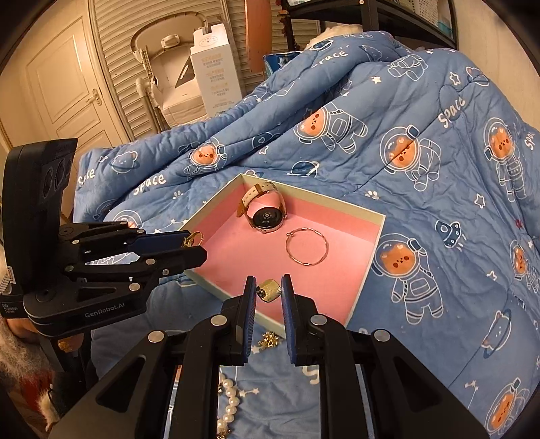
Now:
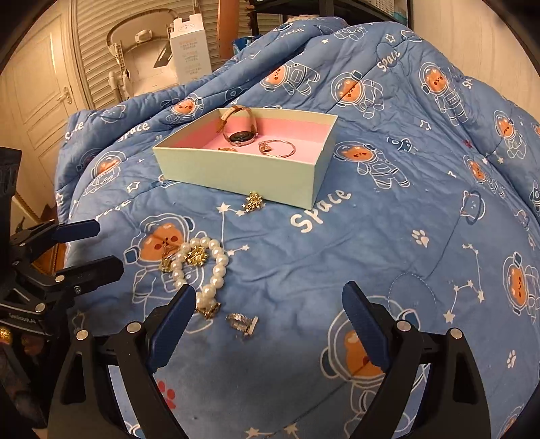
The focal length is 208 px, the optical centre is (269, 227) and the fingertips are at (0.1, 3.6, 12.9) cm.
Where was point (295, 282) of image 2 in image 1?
[292, 426]
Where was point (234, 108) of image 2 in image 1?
[257, 191]
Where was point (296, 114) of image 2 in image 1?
[335, 204]
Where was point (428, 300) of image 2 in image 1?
out of view
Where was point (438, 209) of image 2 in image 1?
[460, 343]
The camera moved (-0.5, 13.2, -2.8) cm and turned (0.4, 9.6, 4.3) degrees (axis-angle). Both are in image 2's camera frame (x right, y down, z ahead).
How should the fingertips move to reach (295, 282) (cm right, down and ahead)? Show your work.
Match in image 1: (292, 426)
Lens distortion: too large to triangulate
Depth ≈ 14.6 cm
Right of the camera = (x − centre x) × depth / focal length = (295 − 269) × 14.6 / 208 = 1.8 cm
Down from the camera = (y − centre y) × depth / focal length = (282 − 227) × 14.6 / 208 = 3.9 cm
From the fingertips = (right, down, depth) − fingertips = (1.8, 3.9, 14.6) − (0.1, 3.6, 12.9) = (1.7, 0.3, 1.7) cm
Is that point where the fingertips would close? no
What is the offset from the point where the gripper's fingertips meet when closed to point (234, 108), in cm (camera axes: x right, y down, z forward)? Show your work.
Match in image 1: (257, 191)
Lens distortion: too large to triangulate
Depth ≈ 25.6 cm
Right of the camera ≈ -5.1 cm
Down from the camera ≈ -16.8 cm
From the fingertips = (right, down, depth) − fingertips = (-5.1, -16.8, 25.6) − (0.1, 3.6, 12.9) = (-5.2, -20.4, 12.7) cm
Is that point where the fingertips would close? no
